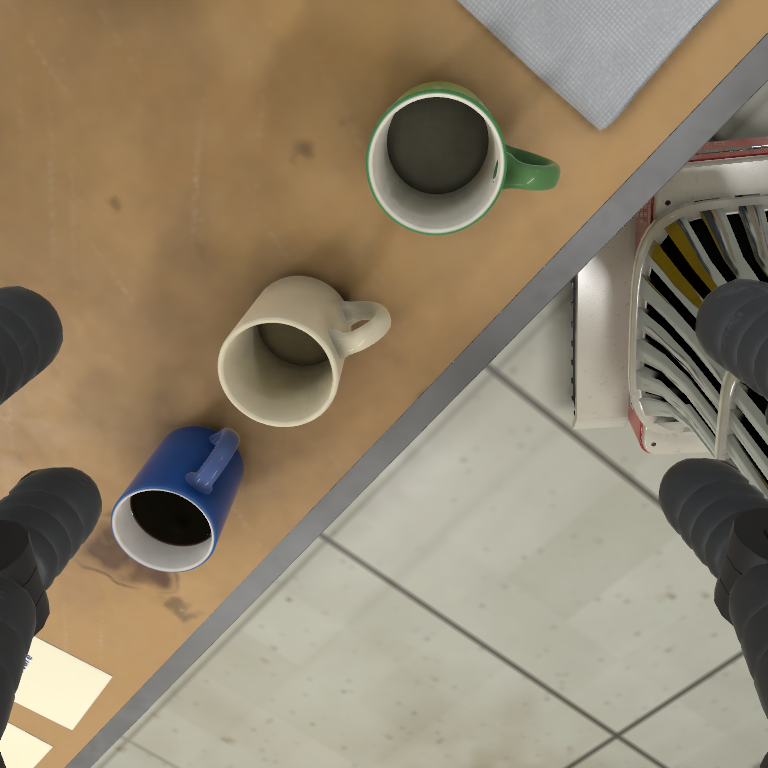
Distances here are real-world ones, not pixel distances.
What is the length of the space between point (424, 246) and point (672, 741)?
198.3 cm

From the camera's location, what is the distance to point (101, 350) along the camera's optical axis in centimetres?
58.8

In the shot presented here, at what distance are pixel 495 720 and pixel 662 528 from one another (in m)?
0.757

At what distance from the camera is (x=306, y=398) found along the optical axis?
0.519 m

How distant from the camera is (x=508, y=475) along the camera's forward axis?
1.668 meters

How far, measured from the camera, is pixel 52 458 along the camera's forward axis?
638 mm

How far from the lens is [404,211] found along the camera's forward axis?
1.455ft

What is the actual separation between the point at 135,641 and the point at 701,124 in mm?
673

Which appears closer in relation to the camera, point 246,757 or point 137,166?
point 137,166

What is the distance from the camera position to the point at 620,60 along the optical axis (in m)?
0.462

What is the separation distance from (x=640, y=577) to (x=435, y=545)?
1.645 ft

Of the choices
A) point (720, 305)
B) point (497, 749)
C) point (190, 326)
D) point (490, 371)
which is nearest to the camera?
point (720, 305)

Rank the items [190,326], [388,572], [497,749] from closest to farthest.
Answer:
1. [190,326]
2. [388,572]
3. [497,749]

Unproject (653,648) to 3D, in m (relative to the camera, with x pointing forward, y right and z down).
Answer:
(1.864, 0.687, 0.674)

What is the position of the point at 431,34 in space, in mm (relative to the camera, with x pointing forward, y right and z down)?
(468, 30, -224)

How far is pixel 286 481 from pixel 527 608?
1372mm

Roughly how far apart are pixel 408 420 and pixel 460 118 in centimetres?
23.5

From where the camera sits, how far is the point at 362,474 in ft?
2.036

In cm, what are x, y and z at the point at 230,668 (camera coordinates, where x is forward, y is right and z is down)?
(201.1, -42.2, 78.3)

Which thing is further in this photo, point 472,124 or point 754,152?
point 754,152

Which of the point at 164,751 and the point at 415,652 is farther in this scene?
the point at 164,751

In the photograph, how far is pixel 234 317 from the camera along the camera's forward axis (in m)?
0.566

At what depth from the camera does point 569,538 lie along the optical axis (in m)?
1.732
